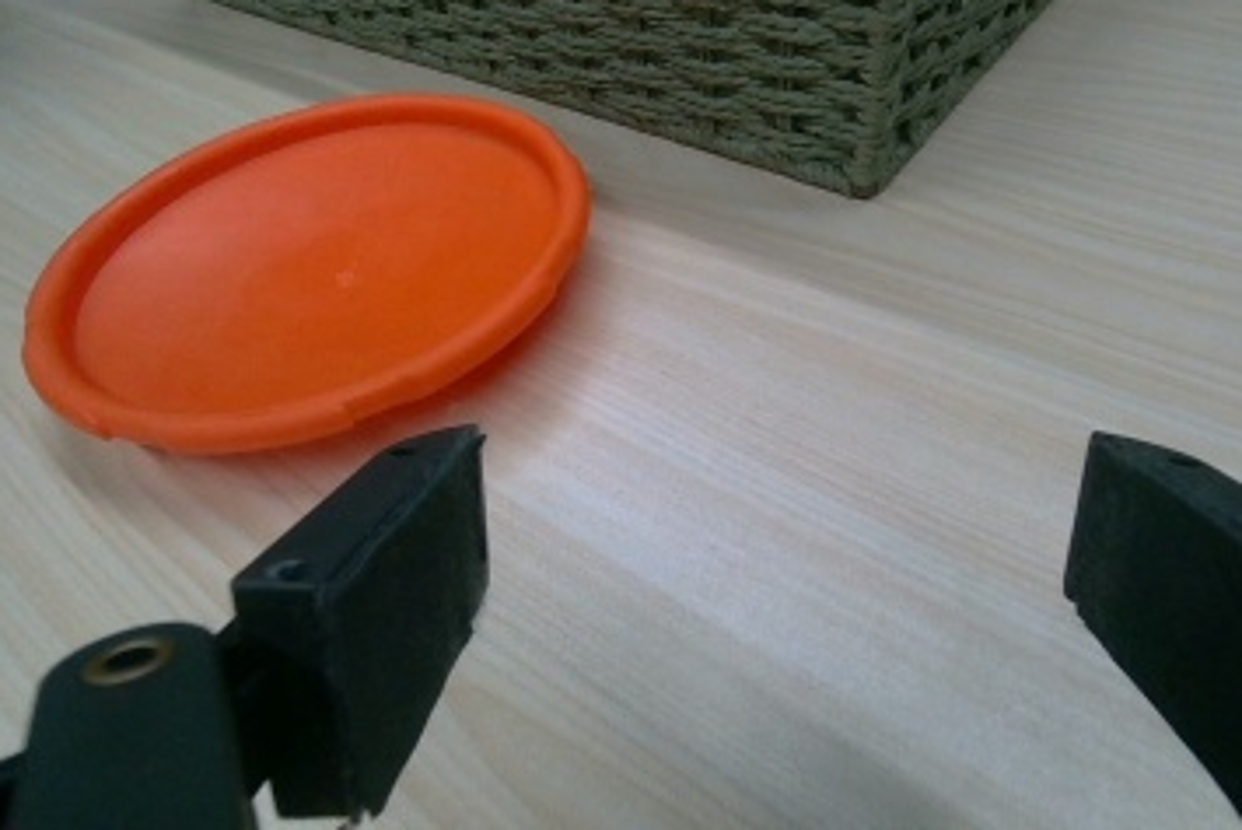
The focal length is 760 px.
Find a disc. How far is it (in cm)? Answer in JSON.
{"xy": [306, 264], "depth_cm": 22.8}
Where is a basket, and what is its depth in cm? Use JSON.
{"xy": [697, 61], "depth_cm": 23.8}
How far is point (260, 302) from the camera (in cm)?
21.7
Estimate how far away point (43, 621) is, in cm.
16.3
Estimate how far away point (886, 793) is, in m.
0.131
